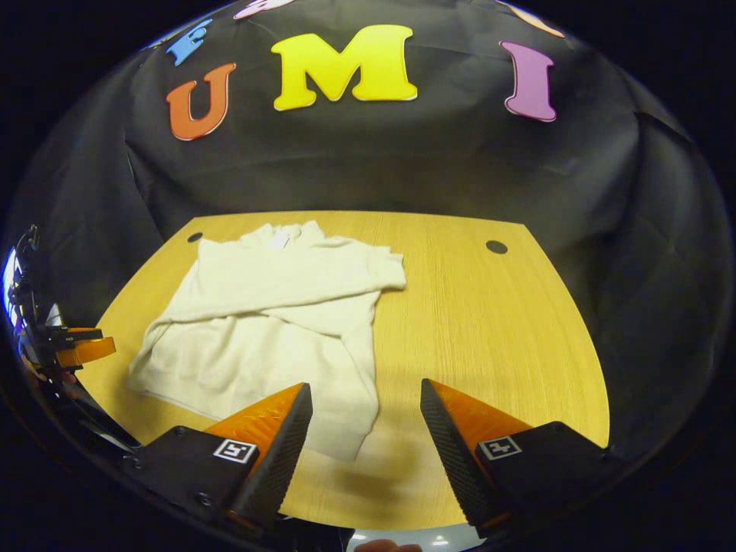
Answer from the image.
The distance from the camera to the surface at (x=368, y=350) is 31.1 centimetres.
Along the camera's viewing axis, the surface at (x=479, y=340) is 32.4 centimetres out.
The depth at the surface at (x=441, y=320) is 36.0 centimetres.
A straight line from the surface at (x=274, y=427) to the surface at (x=368, y=350) would be 23.3 centimetres long.
The depth gap between the surface at (x=274, y=427) and the farther surface at (x=475, y=121) is 35.1 centimetres.
The distance between the lens and the surface at (x=399, y=322) is 36.2 centimetres.
